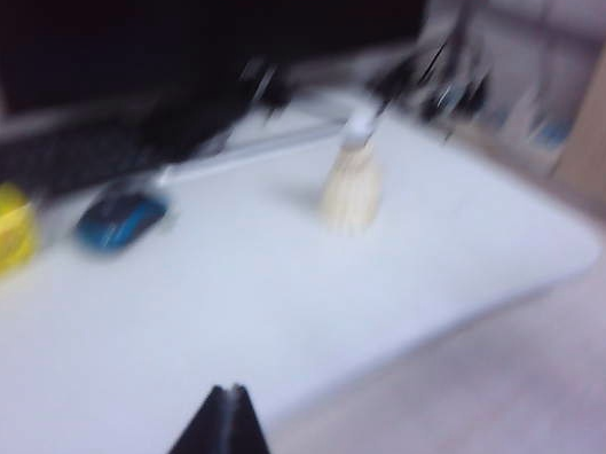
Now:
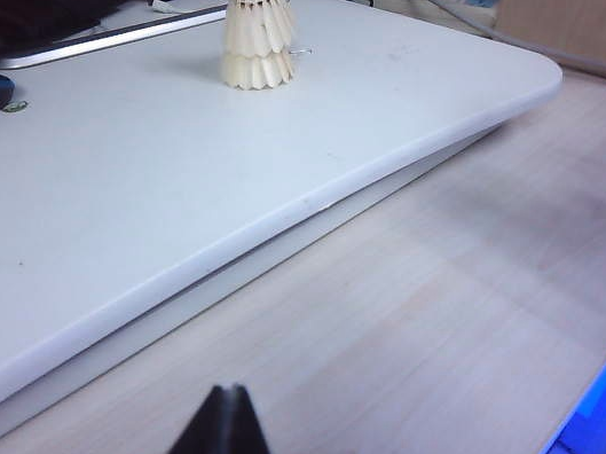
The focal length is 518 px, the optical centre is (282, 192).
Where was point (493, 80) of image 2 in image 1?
[537, 250]
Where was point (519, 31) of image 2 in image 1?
[576, 179]
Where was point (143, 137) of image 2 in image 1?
[262, 266]
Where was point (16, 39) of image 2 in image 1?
[169, 153]
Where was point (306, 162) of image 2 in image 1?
[380, 312]
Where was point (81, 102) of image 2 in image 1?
[217, 223]
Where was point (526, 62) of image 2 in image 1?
[569, 233]
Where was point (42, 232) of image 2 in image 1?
[197, 345]
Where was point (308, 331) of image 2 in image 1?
[366, 444]
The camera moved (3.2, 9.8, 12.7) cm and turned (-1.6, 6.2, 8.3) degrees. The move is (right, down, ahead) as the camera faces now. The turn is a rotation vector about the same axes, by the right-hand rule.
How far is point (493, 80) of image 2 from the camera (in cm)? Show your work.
Match in image 1: (537, 250)
Lens distortion: small
Without the rotation = (537, 250) rotated by (1.6, -6.2, -8.3) degrees = (475, 201)
Shift in y = 201 - 80 = 121 px
Pixels from centre = 201 - 192 = 9 px
Depth = (focal length × move down - pixels from centre × move ahead) / shift = (518 × 9.8 - 9 × 12.7) / 121 = (5076.4 - 114.3) / 121 = 4962.1 / 121 = 41.0 cm
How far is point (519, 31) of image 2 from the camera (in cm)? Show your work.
Match in image 1: (576, 179)
Lens distortion: small
Without the rotation = (576, 179) rotated by (1.6, -6.2, -8.3) degrees = (501, 129)
Shift in y = 129 - 31 = 98 px
Pixels from centre = 129 - 192 = -63 px
Depth = (focal length × move down - pixels from centre × move ahead) / shift = (518 × 9.8 - (-63) × 12.7) / 98 = (5076.4 - (-800.1)) / 98 = 5876.5 / 98 = 60.0 cm
